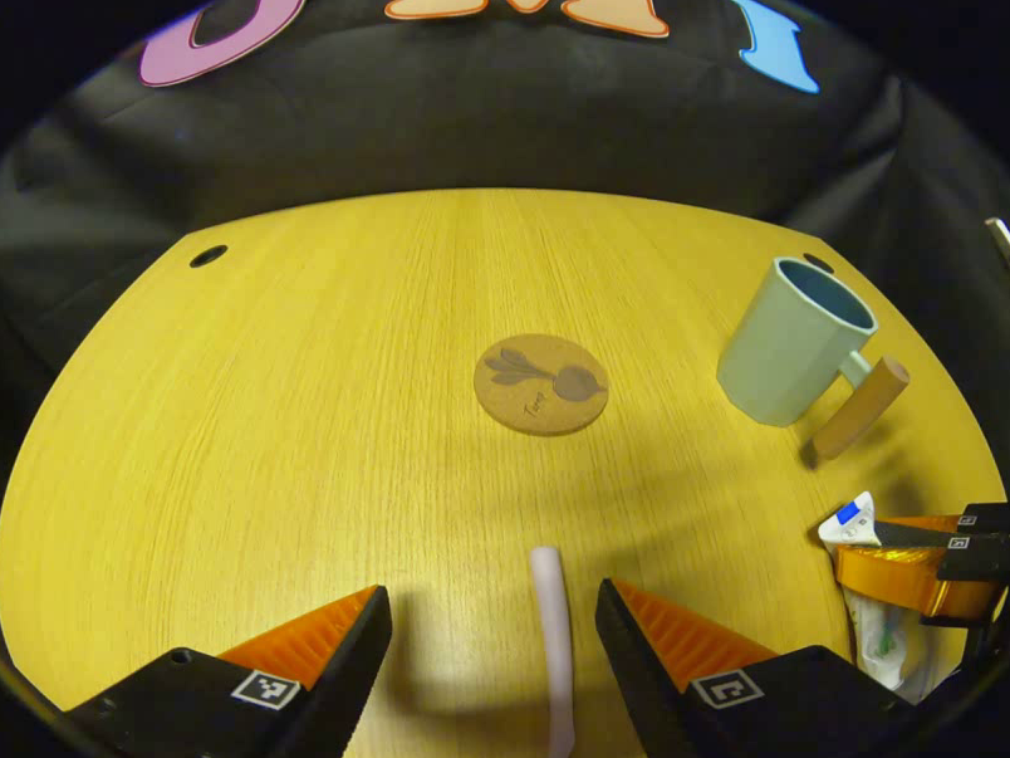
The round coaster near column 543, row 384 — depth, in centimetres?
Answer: The camera is 23.1 cm from the round coaster near column 543, row 384.
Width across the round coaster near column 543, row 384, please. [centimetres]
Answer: 8.0 cm
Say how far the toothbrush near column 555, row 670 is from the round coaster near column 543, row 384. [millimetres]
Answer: Estimated: 171 mm.
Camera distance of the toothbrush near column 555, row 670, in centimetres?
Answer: I'd say 13.7 cm.
